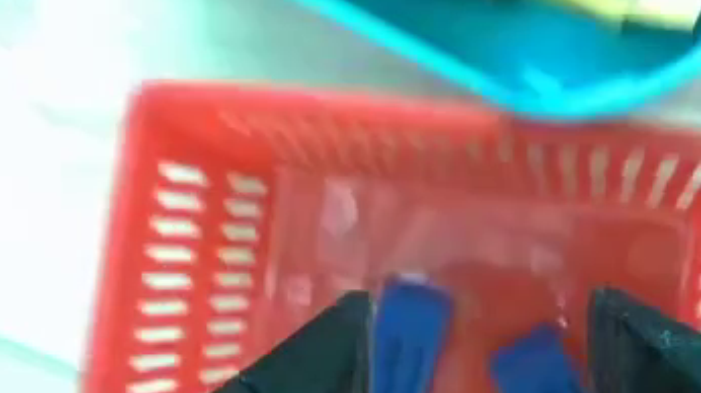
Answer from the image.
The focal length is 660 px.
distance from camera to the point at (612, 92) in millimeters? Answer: About 105 millimetres.
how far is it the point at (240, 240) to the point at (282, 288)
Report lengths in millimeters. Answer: Roughly 21 millimetres.
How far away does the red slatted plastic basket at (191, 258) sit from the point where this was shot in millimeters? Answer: It's about 188 millimetres away.
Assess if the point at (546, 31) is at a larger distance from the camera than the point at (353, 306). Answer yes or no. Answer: Yes.
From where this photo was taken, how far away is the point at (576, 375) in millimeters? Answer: I'd say 174 millimetres.
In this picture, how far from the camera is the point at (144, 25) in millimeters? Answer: It's roughly 240 millimetres from the lens.
